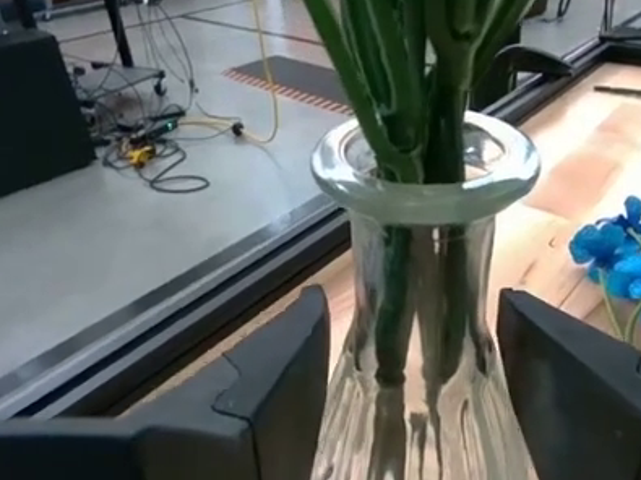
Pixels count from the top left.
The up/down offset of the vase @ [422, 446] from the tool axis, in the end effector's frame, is 0.8 inches down.
